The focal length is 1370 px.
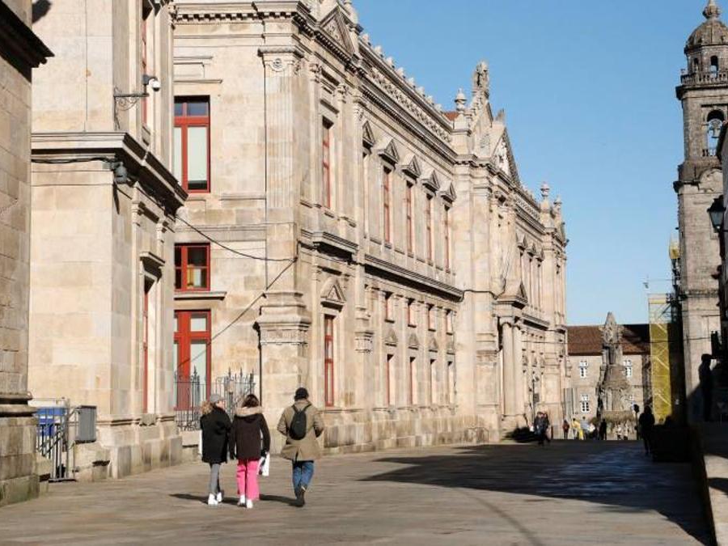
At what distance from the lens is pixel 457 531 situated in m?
14.3

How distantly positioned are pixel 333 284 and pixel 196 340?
489 cm

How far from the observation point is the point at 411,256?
5016cm

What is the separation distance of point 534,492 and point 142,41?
12217mm

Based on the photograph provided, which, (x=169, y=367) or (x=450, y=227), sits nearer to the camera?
(x=169, y=367)

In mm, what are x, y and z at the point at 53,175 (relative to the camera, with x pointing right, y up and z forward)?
(-5356, 1690, 23772)

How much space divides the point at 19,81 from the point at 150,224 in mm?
8682

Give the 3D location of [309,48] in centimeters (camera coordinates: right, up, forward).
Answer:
(-149, 614, 3745)

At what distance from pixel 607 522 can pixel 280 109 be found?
22763mm

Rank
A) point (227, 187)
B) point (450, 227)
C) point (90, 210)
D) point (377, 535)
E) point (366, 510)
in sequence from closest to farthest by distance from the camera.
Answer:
1. point (377, 535)
2. point (366, 510)
3. point (90, 210)
4. point (227, 187)
5. point (450, 227)

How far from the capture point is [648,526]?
47.3 ft

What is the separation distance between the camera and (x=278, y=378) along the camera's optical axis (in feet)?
115

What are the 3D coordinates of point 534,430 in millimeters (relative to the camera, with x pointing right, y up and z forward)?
(7901, -7320, 63413)

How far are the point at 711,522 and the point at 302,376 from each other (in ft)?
74.8

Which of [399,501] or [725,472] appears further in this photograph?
[399,501]

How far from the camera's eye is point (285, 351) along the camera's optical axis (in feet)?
115

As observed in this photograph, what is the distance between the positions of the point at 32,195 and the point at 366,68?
20832mm

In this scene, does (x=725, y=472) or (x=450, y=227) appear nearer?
(x=725, y=472)

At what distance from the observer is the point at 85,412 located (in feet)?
73.8

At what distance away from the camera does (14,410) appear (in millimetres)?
17565

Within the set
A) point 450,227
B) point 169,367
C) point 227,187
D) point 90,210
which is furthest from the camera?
point 450,227

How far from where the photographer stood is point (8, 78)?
1782cm

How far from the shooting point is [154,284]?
1076 inches
